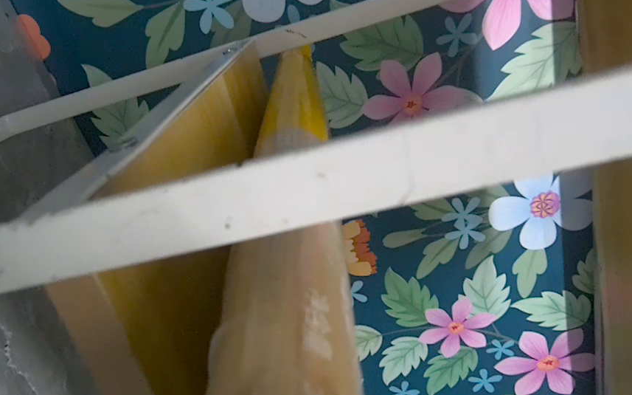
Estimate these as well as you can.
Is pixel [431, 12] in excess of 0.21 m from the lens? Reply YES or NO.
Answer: YES
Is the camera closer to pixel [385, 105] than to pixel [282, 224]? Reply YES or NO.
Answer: NO
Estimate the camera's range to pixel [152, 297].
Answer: 0.104 m
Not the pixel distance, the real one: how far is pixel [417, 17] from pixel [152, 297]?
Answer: 0.312 m
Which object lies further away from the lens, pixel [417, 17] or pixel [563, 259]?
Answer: pixel [563, 259]
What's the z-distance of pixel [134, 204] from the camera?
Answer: 0.078 m
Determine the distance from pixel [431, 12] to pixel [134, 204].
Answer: 0.326 m
